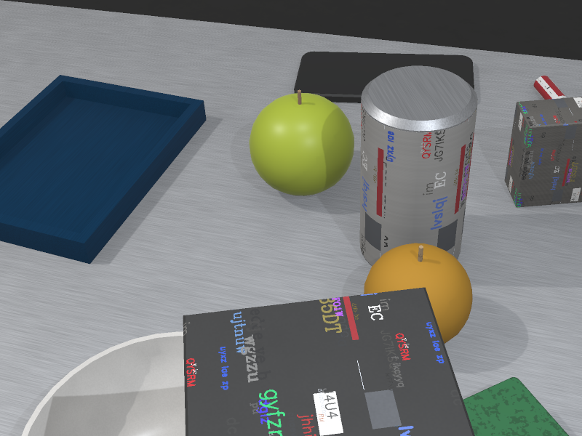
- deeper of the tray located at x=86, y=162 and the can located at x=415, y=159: the tray
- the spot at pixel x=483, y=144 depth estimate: 63.7 centimetres
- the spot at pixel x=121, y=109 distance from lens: 69.3 centimetres
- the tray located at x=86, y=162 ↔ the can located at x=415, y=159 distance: 28.6 centimetres
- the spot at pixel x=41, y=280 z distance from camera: 54.6 centimetres
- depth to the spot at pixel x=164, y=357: 45.1 centimetres
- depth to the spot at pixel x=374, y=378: 21.9 centimetres
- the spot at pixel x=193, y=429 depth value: 21.0 centimetres
